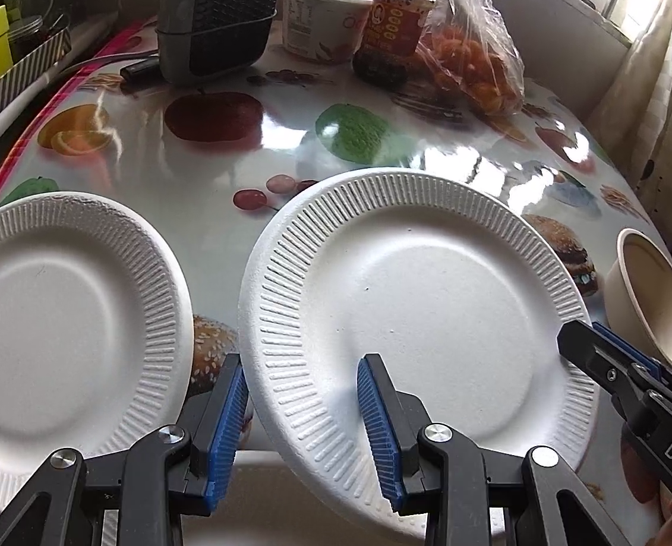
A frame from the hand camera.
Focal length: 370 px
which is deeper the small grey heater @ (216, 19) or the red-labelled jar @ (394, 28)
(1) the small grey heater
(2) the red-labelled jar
(2) the red-labelled jar
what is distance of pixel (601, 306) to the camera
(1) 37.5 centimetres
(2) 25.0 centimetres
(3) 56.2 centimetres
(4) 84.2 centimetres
(2) 25.0 centimetres
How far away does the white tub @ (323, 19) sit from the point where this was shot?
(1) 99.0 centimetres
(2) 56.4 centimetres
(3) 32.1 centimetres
(3) 32.1 centimetres
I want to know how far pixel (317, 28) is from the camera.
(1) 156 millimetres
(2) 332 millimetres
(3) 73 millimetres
(2) 332 millimetres
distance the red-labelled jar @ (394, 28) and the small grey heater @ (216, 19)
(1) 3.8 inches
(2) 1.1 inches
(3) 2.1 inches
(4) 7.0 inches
(4) 7.0 inches
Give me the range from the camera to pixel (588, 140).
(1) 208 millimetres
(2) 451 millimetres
(2) 451 millimetres
